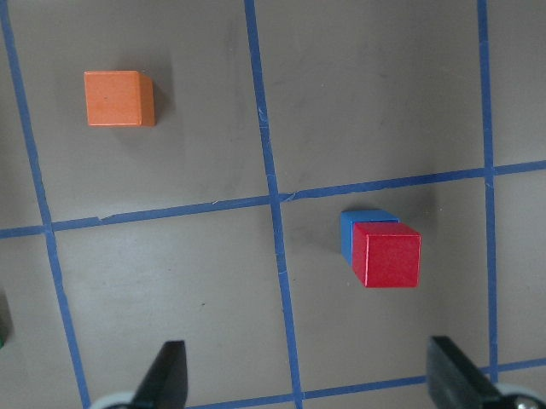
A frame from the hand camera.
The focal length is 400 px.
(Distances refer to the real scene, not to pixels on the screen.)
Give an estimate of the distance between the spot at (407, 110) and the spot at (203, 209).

24.0cm

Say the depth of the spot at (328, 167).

42.5cm

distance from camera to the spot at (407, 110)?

41.8cm

